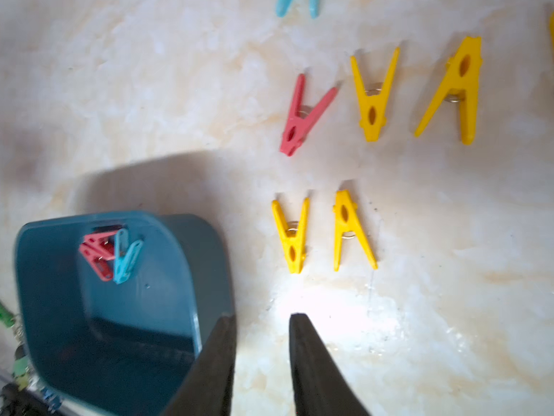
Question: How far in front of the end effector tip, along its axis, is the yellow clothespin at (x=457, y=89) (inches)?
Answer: 3.7 in

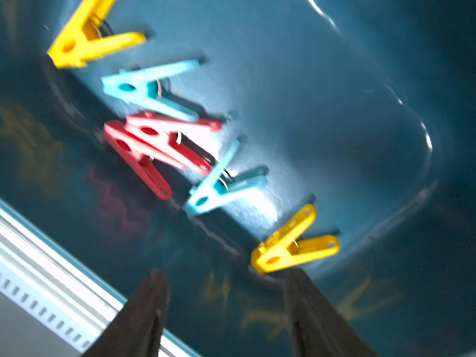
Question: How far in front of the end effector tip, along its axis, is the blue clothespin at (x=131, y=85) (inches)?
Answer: 2.9 in

